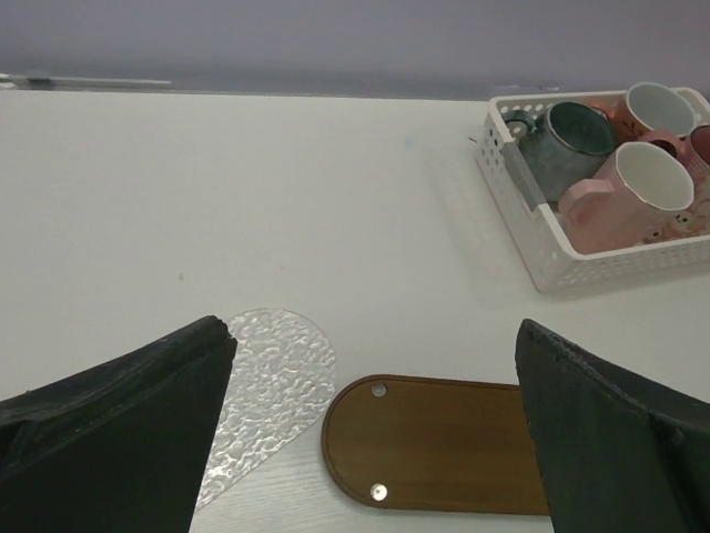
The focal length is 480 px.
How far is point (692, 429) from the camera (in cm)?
6.6
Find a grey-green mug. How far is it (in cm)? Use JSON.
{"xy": [567, 143], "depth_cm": 48.5}
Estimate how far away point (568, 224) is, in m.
0.49
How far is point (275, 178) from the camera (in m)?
0.51
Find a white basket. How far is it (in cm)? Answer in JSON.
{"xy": [560, 267], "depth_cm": 44.0}
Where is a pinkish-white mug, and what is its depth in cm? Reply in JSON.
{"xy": [619, 204], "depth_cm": 44.5}
